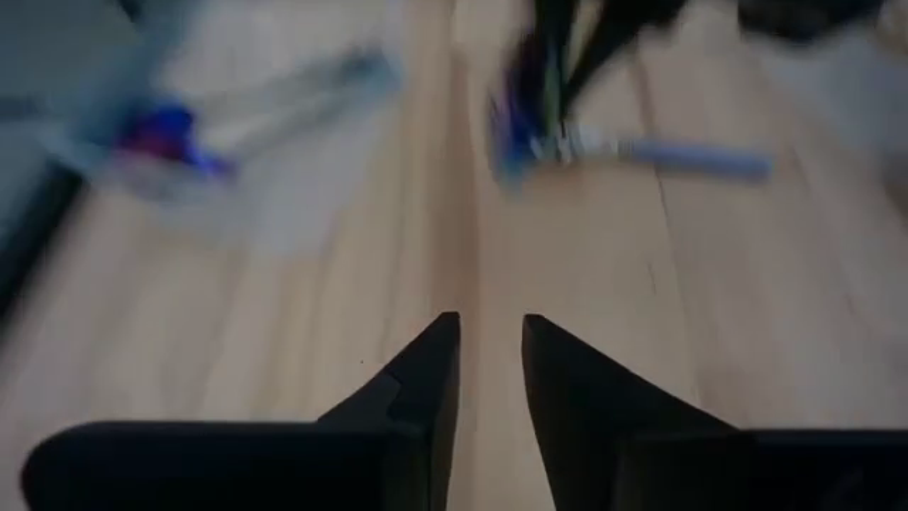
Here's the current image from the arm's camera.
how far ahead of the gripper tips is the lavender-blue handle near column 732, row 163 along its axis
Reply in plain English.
Around 20 cm to go.

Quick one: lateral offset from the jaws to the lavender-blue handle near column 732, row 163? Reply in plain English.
Around 17 cm right.

